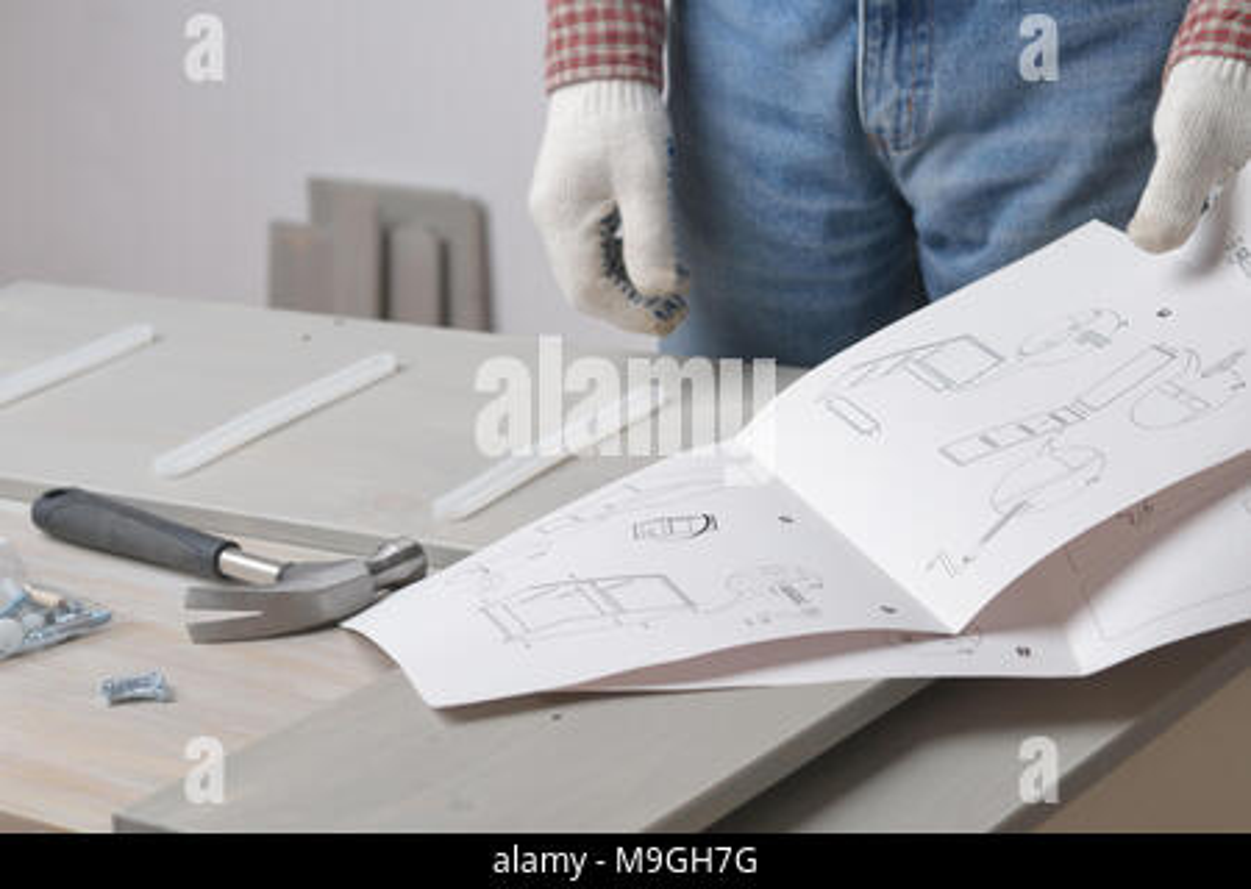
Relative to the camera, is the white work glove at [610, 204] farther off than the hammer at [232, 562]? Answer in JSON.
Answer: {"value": true}
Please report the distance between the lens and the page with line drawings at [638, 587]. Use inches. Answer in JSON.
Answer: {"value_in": 63.6}
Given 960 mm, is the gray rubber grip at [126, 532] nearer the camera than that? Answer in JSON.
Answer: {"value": false}
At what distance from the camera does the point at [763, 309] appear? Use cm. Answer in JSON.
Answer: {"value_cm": 215.2}
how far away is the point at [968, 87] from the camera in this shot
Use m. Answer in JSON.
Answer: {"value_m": 1.997}
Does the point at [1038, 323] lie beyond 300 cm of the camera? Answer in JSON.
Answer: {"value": false}
